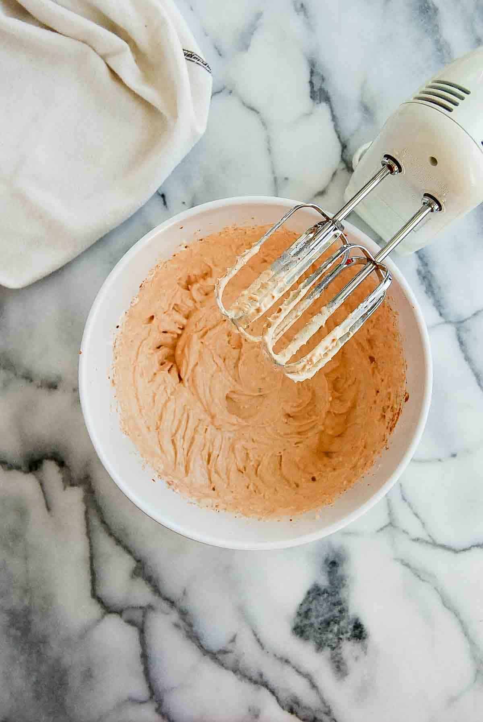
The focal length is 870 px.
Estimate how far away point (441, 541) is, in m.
0.665
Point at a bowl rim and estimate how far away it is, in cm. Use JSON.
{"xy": [177, 525], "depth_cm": 57.7}
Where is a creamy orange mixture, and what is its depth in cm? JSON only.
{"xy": [245, 396], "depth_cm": 65.5}
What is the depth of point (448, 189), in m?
0.539
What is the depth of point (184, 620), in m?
0.662
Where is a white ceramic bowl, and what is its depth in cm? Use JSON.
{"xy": [131, 458], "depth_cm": 60.6}
